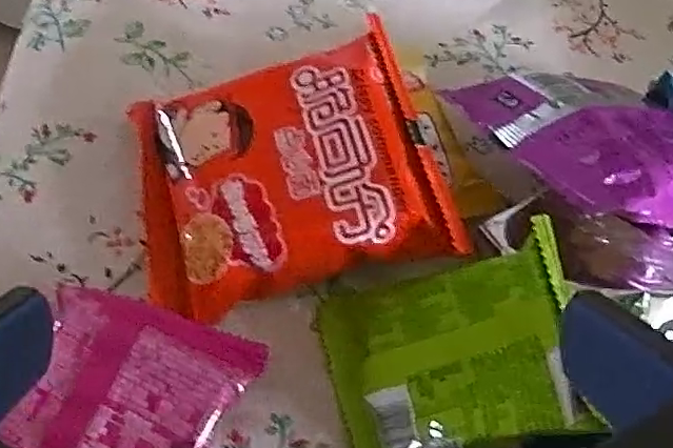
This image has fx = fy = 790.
Suppose this picture is shown in a mirrored, selfie-style preview. Does the orange packet located at (297,178) appear on the left or right side of the green packet located at (450,367)?
Options: left | right
-> right
In image pixel coordinates, with x growing rightward, does the pink packet located at (134,393) have a smaller x value than the purple packet located at (618,167)?
Options: yes | no
-> yes
After img = np.fliplr(img), which side of the purple packet located at (618,167) is the orange packet located at (297,178) on, right or left?
Options: left | right
-> right
To crop this photo so the pink packet located at (134,393) stays in but the green packet located at (450,367) is cut off, which side should I trim from, left or right?
Options: right | left
-> right
